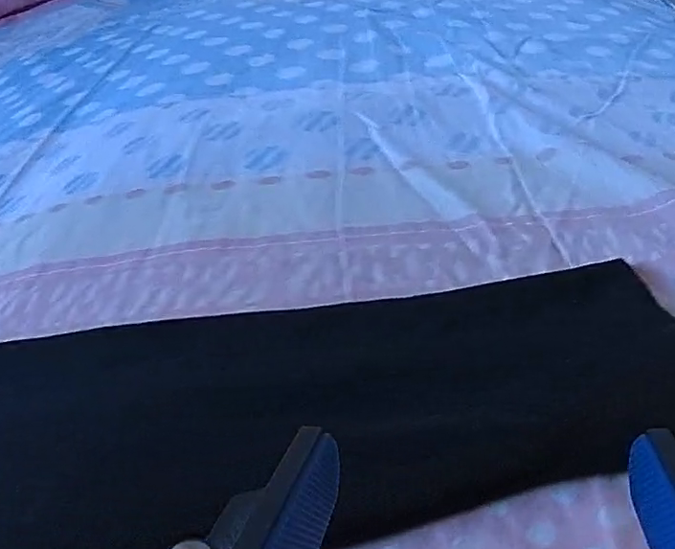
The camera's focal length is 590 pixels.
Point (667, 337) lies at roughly 22.4 centimetres from the camera.
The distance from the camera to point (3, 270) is 36.3 centimetres.
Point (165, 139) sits 47.0 centimetres from the camera.
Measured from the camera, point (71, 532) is 20.0 centimetres away.
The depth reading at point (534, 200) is 33.9 centimetres.
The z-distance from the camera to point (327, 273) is 31.0 centimetres.
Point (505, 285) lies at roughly 27.6 centimetres from the camera.
